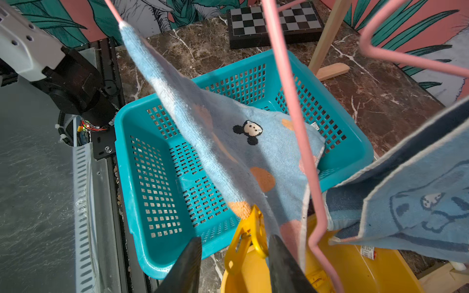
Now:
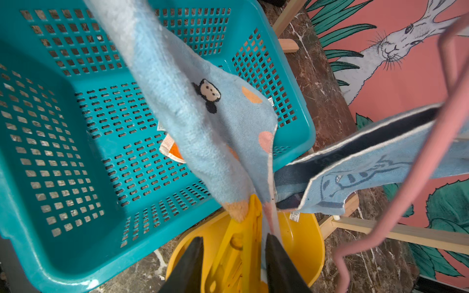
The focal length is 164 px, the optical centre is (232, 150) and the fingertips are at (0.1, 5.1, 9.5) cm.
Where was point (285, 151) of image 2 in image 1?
[333, 172]
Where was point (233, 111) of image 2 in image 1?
[272, 141]
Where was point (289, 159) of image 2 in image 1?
[338, 180]
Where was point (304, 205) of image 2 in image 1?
[367, 233]
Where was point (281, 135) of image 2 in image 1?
[332, 157]
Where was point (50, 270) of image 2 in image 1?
[148, 258]
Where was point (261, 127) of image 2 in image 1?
[303, 151]
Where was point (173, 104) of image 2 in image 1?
[193, 141]
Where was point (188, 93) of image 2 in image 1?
[201, 134]
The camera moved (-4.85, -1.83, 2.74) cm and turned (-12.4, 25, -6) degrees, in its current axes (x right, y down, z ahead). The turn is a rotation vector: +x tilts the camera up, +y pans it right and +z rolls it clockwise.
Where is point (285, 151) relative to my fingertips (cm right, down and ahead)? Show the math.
Match in image 1: (333, 172)
Lens distortion: small
Corrected for the turn = (333, 172) rotated by (12.4, -25, 6) degrees = (250, 141)
Parallax in x = 250 - 285 = -35 px
Pixels from centre = 250 - 232 = 18 px
Depth = (focal length * move right - pixels from centre * move ahead) / parallax = (164 * (-4.85) - 18 * 2.74) / (-35) = (-795.4 - 49.32) / (-35) = -844.72 / (-35) = 24.1 cm
Right of the camera = (x - centre x) * depth / focal length = (285 - 232) * 24.1 / 164 = 7.8 cm
Down from the camera = (y - centre y) * depth / focal length = (151 - 150) * 24.1 / 164 = 0.1 cm
From the fingertips = (right, down, depth) - fingertips = (7.8, 0.1, 24.1) - (0.1, 5.1, 9.5) = (7.7, -5.0, 14.6) cm
If I closed now, would that point be between the fingertips? no
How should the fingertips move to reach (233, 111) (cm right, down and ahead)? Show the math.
Match in image 1: (272, 141)
Lens distortion: small
Corrected for the turn = (272, 141) rotated by (12.4, -25, 6) degrees = (202, 105)
Parallax in x = 202 - 233 = -31 px
Pixels from centre = 202 - 232 = -30 px
Depth = (focal length * move right - pixels from centre * move ahead) / parallax = (164 * (-4.85) - (-30) * 2.74) / (-31) = (-795.4 - (-82.2)) / (-31) = -713.2 / (-31) = 23.0 cm
Right of the camera ≈ 0.1 cm
Down from the camera ≈ -5.1 cm
From the fingertips = (right, down, depth) - fingertips = (0.1, -5.1, 23.0) - (0.1, 5.1, 9.5) = (0.0, -10.2, 13.5) cm
If I closed now, would that point be between the fingertips? no
